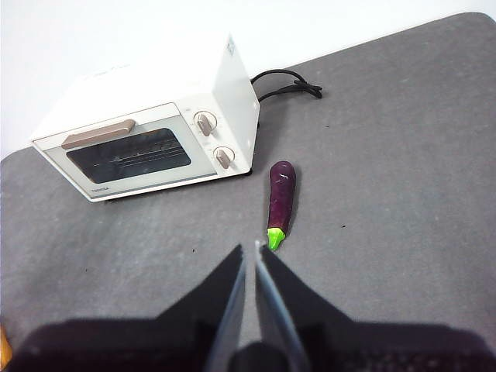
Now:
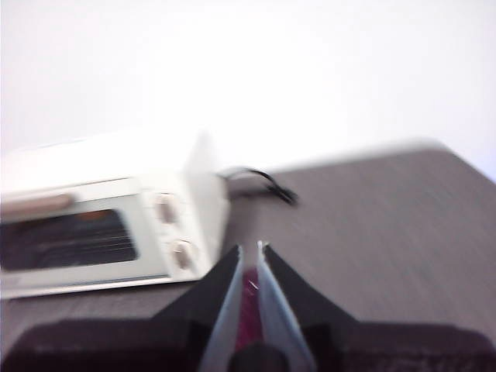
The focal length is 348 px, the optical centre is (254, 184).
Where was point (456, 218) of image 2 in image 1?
[474, 93]
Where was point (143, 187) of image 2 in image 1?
[184, 109]
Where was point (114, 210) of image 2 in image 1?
[165, 128]
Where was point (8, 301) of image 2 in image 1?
[104, 201]
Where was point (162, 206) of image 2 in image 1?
[202, 122]
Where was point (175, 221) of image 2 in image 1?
[214, 133]
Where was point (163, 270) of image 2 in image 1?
[212, 169]
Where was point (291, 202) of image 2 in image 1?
[318, 95]
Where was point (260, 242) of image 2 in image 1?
[290, 136]
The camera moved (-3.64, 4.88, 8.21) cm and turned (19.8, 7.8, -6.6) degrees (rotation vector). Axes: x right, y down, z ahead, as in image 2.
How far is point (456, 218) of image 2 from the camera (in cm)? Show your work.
In image 1: (474, 93)
Lens distortion: small
Without the rotation = (474, 93) rotated by (-19.8, -7.8, 6.6) degrees = (411, 238)
Shift in x = 411 - 456 = -45 px
Pixels from centre = 411 - 254 = 157 px
Depth = (focal length * move right - pixels from centre * move ahead) / shift = (348 * (-3.64) - 157 * 8.21) / (-45) = (-1266.72 - 1288.97) / (-45) = -2555.69 / (-45) = 56.8 cm
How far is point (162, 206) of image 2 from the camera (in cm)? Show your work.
In image 1: (202, 122)
Lens distortion: small
Without the rotation = (202, 122) rotated by (-19.8, -7.8, 6.6) degrees = (153, 235)
Shift in y = 235 - 206 = 29 px
Pixels from centre = 235 - 184 = 51 px
Depth = (focal length * move down - pixels from centre * move ahead) / shift = (348 * 4.88 - 51 * 8.21) / 29 = (1698.24 - 418.71) / 29 = 1279.53 / 29 = 44.1 cm
